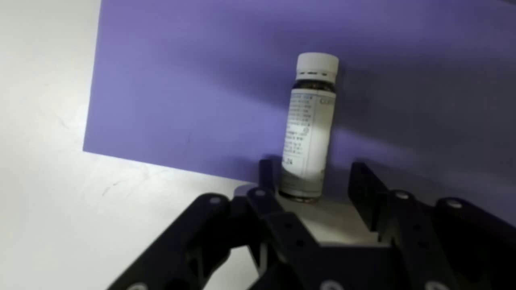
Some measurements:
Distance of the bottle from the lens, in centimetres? 16.2 cm
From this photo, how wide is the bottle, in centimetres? 2.5 cm
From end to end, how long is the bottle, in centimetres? 8.1 cm
